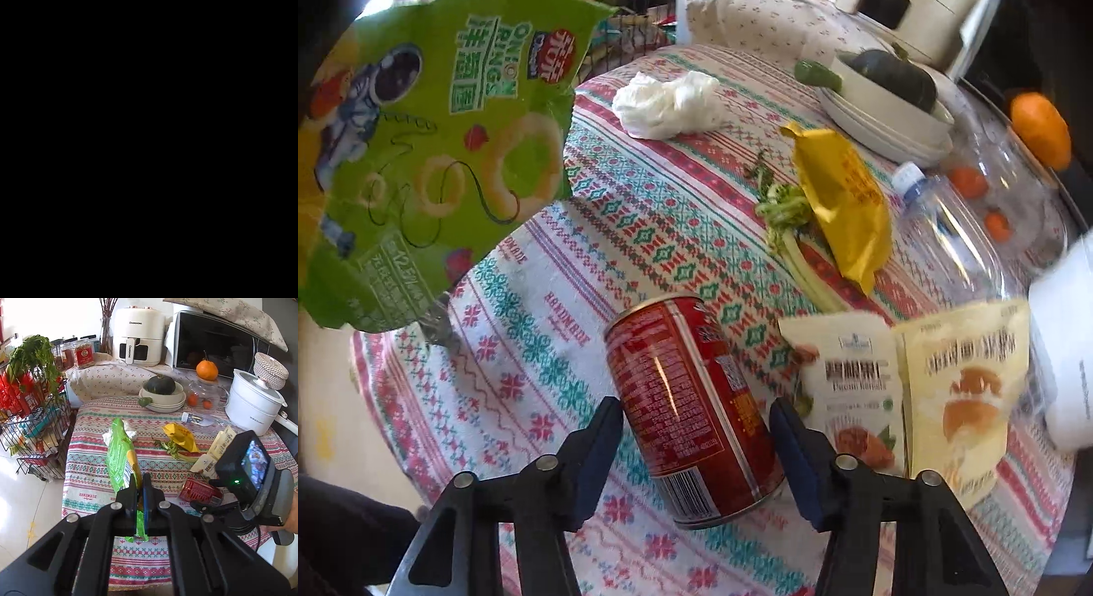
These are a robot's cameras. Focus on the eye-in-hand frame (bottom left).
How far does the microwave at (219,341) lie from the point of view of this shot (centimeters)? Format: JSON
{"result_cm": 38}
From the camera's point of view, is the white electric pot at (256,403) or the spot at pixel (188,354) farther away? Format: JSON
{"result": "spot at pixel (188,354)"}
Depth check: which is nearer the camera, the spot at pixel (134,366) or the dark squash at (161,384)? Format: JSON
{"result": "dark squash at (161,384)"}
